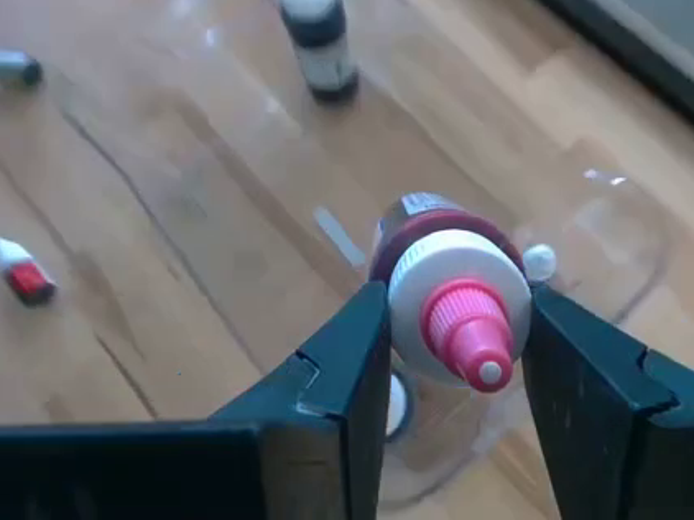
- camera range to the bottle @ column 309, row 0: 11 inches
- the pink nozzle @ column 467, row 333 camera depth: 3 inches
